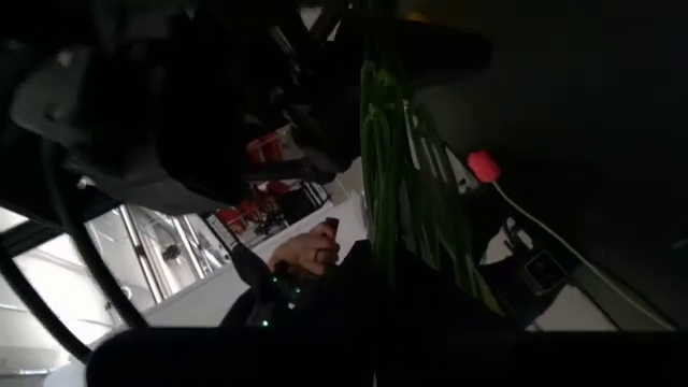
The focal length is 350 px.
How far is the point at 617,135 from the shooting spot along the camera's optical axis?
1.080 ft

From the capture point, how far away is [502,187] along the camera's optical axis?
1.703 feet

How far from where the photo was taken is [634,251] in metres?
0.372

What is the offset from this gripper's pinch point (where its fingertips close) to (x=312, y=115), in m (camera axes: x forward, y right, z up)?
(0.056, -0.027, 0.056)

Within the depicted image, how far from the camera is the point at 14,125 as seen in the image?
13.1cm

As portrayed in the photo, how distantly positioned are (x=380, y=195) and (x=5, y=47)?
153mm

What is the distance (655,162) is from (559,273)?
0.694ft

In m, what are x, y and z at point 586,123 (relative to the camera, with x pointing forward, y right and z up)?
(0.351, 0.245, 0.073)

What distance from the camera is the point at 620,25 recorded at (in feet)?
0.930

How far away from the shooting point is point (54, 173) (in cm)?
14.5

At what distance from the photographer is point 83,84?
0.112 m

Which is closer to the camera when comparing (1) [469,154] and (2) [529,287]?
(2) [529,287]

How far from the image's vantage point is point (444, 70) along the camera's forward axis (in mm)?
134

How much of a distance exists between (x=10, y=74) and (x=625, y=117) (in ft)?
1.396

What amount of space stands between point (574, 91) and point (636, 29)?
0.077 m

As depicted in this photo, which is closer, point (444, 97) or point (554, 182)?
point (554, 182)

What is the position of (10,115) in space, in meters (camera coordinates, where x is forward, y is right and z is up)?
(0.125, -0.122, 0.029)

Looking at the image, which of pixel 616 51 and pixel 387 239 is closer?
pixel 387 239

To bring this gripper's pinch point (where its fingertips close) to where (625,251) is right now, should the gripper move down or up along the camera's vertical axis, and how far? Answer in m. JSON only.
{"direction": "down", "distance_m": 0.044}

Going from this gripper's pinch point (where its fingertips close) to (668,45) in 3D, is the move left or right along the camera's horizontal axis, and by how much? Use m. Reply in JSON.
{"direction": "right", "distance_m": 0.235}

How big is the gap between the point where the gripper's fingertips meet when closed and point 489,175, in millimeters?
423

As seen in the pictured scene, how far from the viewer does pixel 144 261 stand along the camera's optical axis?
3.668m

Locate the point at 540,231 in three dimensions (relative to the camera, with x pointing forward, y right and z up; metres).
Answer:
(0.489, 0.274, -0.052)

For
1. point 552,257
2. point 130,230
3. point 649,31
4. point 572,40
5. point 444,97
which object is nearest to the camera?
point 649,31

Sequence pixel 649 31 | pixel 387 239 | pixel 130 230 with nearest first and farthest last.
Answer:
pixel 387 239
pixel 649 31
pixel 130 230

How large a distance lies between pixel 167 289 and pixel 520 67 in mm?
4019
